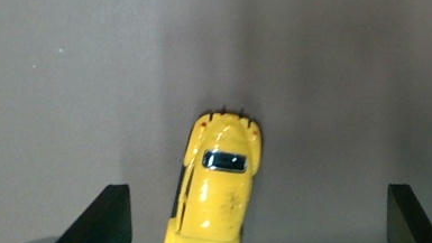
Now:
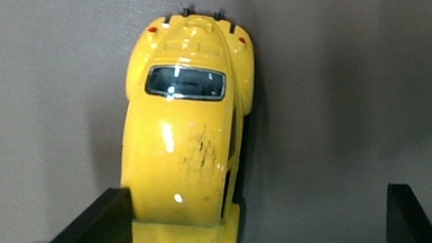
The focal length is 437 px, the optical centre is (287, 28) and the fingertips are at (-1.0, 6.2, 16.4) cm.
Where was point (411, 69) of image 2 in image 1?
[350, 146]
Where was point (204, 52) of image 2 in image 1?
[235, 142]
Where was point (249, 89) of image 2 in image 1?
[257, 161]
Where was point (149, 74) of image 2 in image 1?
[203, 155]
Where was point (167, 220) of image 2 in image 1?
[204, 238]
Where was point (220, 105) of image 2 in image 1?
[244, 175]
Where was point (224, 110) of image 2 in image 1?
[246, 177]
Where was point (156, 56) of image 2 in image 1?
[207, 143]
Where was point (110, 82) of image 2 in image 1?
[170, 148]
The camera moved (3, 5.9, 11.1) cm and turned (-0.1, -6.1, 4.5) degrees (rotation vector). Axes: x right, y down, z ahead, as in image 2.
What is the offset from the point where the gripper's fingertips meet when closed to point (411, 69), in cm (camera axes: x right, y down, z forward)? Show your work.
In image 1: (350, 146)
Lens distortion: small
Without the rotation = (350, 146) rotated by (0.1, 6.1, -4.5) degrees = (408, 141)
Parallax in y = 141 − 69 = 72 px
Pixels from centre = 141 − 28 = 113 px
Depth = (focal length × move down − pixels from centre × move ahead) / parallax = (437 × 5.9 − 113 × 11.1) / 72 = (2578.3 − 1254.3) / 72 = 1324 / 72 = 18.4 cm
Right of the camera = (x − centre x) × depth / focal length = (411 − 287) × 18.4 / 437 = 5.2 cm
Down from the camera = (y − centre y) × depth / focal length = (69 − 28) × 18.4 / 437 = 1.7 cm
From the fingertips = (right, down, depth) − fingertips = (5.2, 1.7, 18.4) − (-1.0, 6.2, 16.4) = (6.2, -4.5, 2.0) cm
Would the fingertips close on that exact spot? no
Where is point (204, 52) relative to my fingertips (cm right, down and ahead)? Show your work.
In image 1: (235, 142)
Lens distortion: small
Without the rotation = (235, 142) rotated by (0.1, 6.1, -4.5) degrees = (291, 142)
Parallax in y = 142 − 52 = 90 px
Pixels from centre = 142 − 28 = 114 px
Depth = (focal length × move down − pixels from centre × move ahead) / parallax = (437 × 5.9 − 114 × 11.1) / 90 = (2578.3 − 1265.4) / 90 = 1312.9 / 90 = 14.6 cm
Right of the camera = (x − centre x) × depth / focal length = (204 − 287) × 14.6 / 437 = -2.8 cm
Down from the camera = (y − centre y) × depth / focal length = (52 − 28) × 14.6 / 437 = 0.8 cm
From the fingertips = (right, down, depth) − fingertips = (-2.8, 0.8, 14.6) − (-1.0, 6.2, 16.4) = (-1.8, -5.4, -1.8) cm
Would the fingertips close on that exact spot? no
